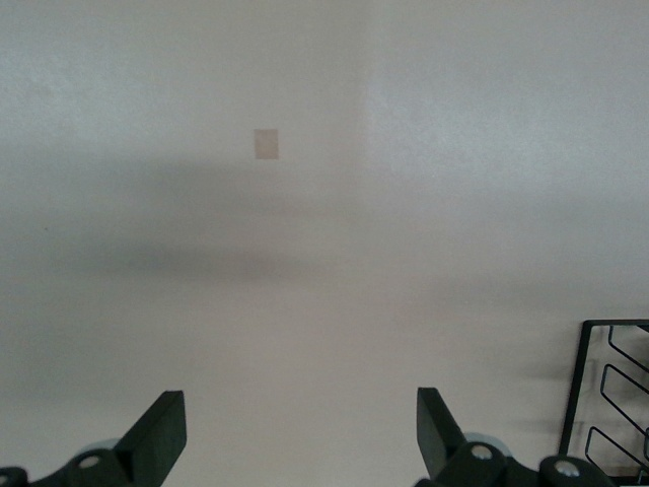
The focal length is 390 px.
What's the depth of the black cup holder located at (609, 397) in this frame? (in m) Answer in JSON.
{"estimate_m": 0.485}
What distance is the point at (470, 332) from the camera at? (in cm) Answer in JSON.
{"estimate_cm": 46.0}
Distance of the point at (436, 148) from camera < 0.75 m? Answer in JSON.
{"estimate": true}
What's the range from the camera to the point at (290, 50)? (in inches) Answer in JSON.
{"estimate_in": 14.9}
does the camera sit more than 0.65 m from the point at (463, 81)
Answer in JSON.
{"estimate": false}
